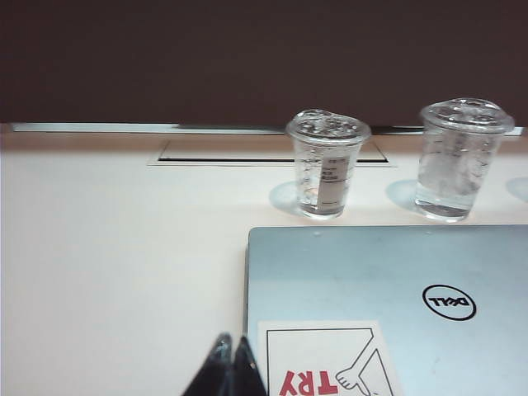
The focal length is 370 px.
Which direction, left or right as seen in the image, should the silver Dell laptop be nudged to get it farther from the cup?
Right.
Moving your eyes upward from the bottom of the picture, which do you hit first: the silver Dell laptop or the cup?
The silver Dell laptop.
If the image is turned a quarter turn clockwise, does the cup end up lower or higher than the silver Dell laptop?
Higher.
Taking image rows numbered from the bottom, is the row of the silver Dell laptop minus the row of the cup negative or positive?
Negative.
